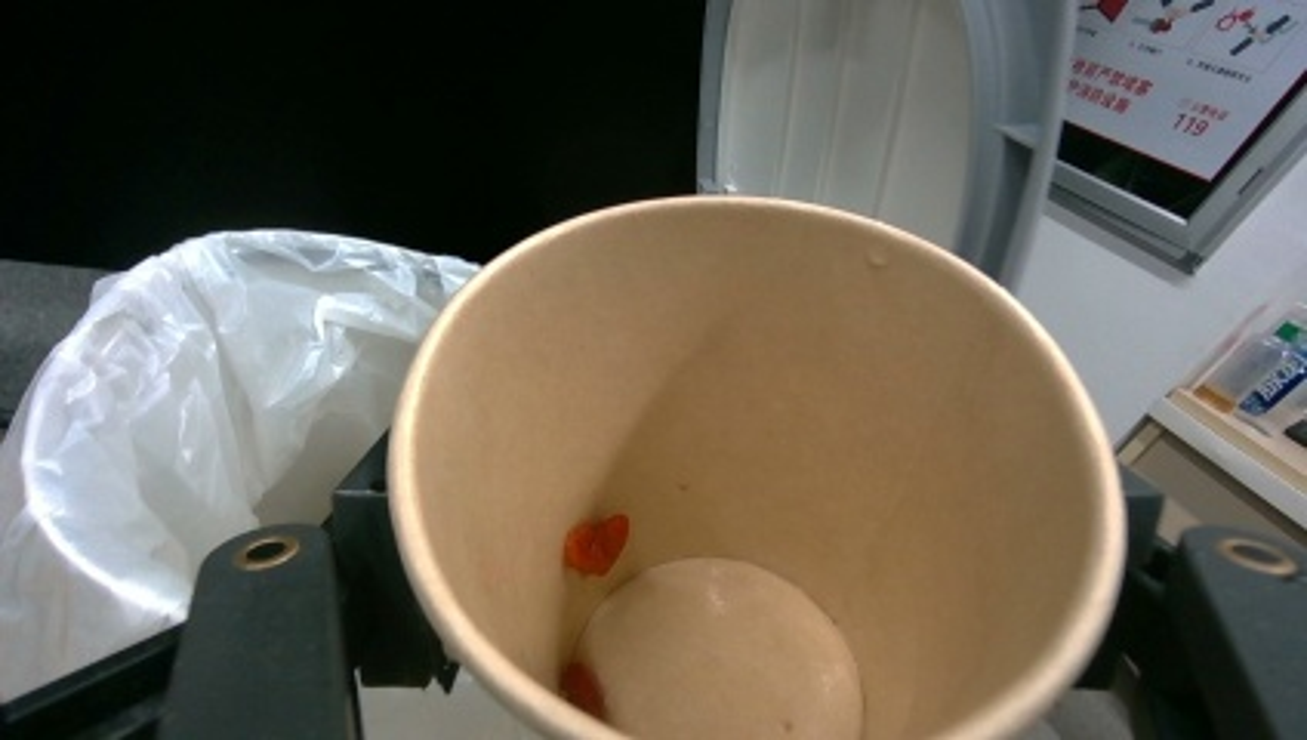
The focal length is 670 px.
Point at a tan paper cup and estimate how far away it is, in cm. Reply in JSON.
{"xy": [729, 368], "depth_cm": 12.1}
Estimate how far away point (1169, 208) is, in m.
1.19
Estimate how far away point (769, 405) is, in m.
0.12
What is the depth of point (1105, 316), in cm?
126.6
